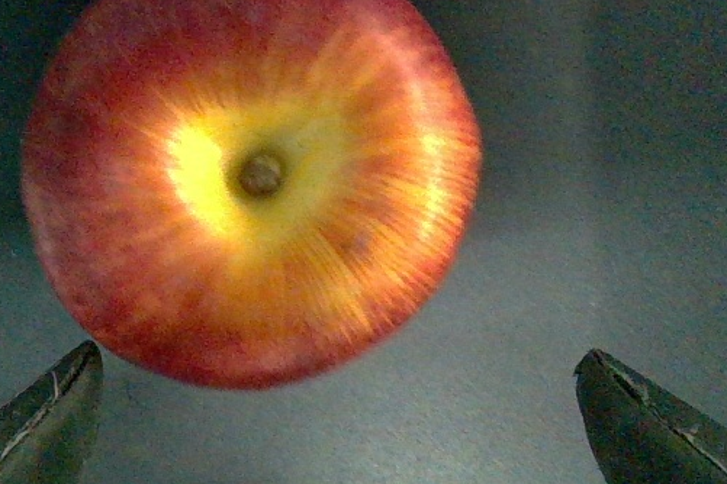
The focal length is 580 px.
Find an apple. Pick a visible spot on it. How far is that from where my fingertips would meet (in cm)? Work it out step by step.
Where the fingertips would meet: at (337, 367), depth ≈ 10.0 cm
Apple: at (251, 151), depth ≈ 8.5 cm
Ahead = object depth - fingertip depth = 8.5 - 10.0 = -1.5 cm
Right of the fingertips ≈ -1.4 cm
Down from the fingertips ≈ -3.5 cm
Straight-line distance = √(ahead² + right² + down²) = √((-1.5)² + (-1.4)² + (-3.5)²) = 4.1 cm
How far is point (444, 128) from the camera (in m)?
0.09
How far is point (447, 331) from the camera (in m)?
0.15
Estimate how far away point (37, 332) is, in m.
0.15
